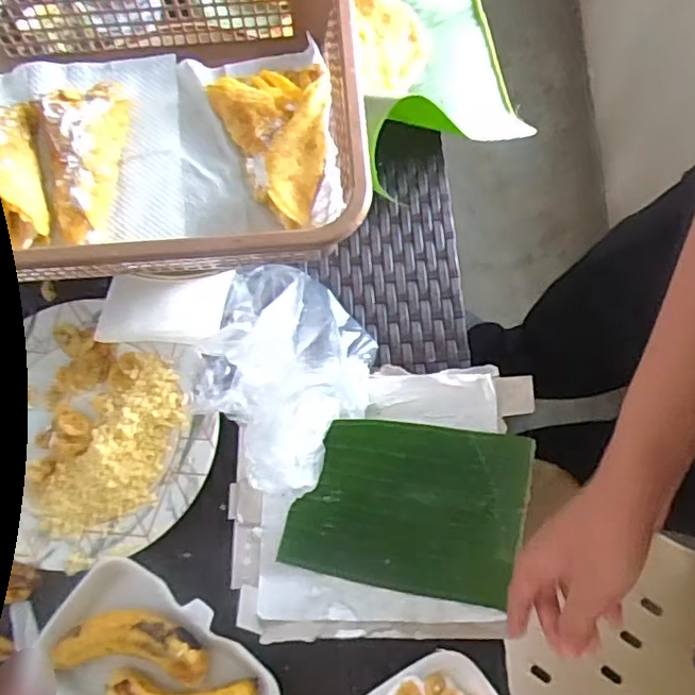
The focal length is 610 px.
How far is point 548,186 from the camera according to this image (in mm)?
1297

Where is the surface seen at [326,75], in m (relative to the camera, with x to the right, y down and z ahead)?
(-0.017, -0.218, 0.490)

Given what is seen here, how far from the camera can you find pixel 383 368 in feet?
1.746

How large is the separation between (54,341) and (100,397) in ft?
0.216

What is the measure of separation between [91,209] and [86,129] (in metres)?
0.066

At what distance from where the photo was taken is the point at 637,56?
1.405 meters

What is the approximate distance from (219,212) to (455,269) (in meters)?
0.219

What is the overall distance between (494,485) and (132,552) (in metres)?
0.295

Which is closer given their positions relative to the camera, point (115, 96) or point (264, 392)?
point (264, 392)

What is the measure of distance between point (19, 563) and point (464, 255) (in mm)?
1051

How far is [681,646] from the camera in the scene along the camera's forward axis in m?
0.772

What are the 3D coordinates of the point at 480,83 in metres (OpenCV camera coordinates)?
(0.132, -0.262, 0.605)

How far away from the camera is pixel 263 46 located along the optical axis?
21.17 inches

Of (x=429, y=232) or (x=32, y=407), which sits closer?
(x=32, y=407)

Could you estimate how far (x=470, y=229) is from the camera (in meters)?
1.298

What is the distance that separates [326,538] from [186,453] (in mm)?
135

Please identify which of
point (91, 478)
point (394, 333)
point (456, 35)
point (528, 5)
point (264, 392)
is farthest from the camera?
point (528, 5)

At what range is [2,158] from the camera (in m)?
0.468

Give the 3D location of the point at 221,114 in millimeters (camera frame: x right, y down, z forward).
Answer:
(-103, -191, 498)

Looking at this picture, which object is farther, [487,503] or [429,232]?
[429,232]

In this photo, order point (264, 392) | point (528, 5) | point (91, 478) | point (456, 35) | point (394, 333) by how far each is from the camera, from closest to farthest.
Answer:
point (264, 392), point (91, 478), point (394, 333), point (456, 35), point (528, 5)

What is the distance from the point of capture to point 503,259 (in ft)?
4.382

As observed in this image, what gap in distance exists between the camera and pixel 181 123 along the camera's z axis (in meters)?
0.507
